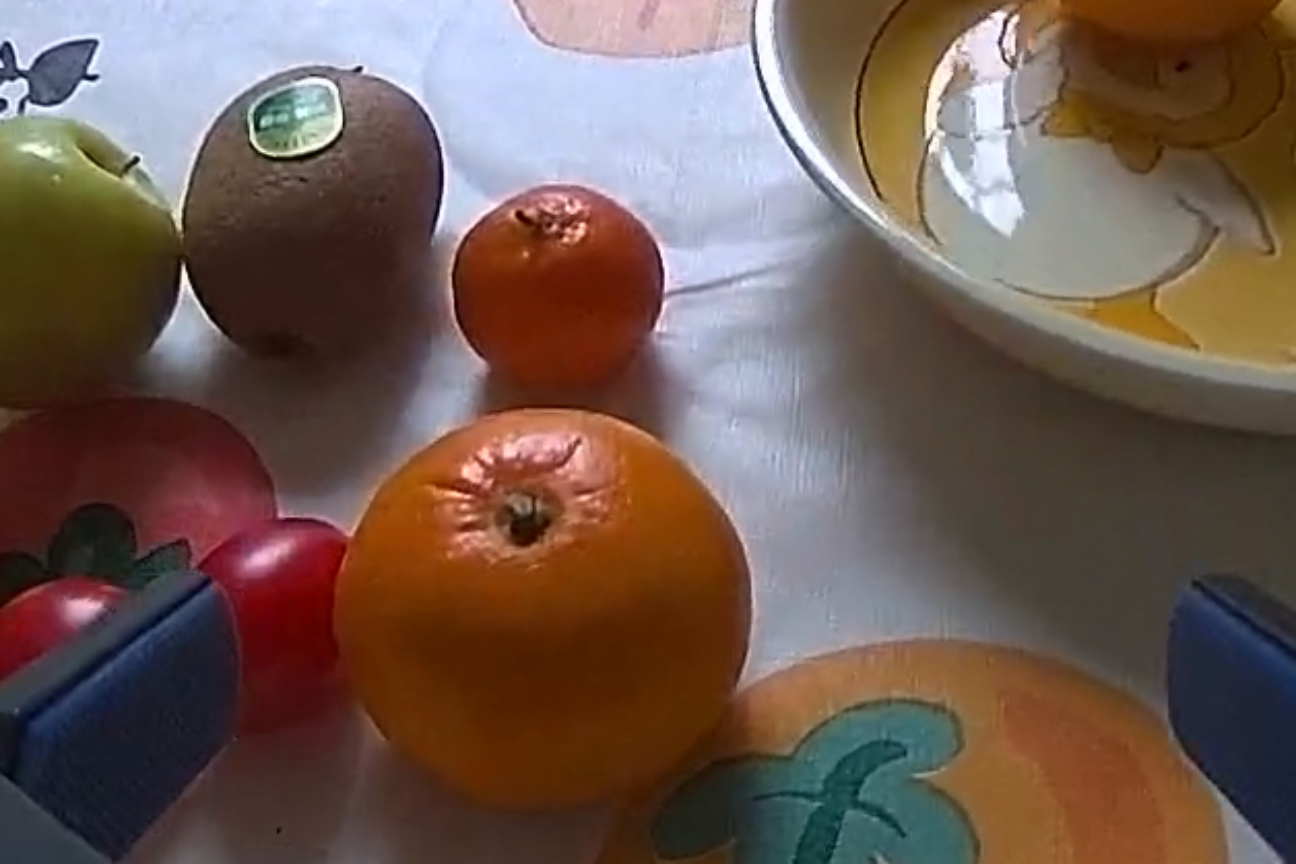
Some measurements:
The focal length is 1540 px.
If things can only be pushed leftward in the camera's view, which of the green fruit located at <36, 238> or the kiwi located at <312, 201> should be pushed to widen the gap between them?
the green fruit
To avoid crossing, the arm entering from the image's right edge should take which object, the kiwi located at <312, 201> or the green fruit located at <36, 238>?
the kiwi
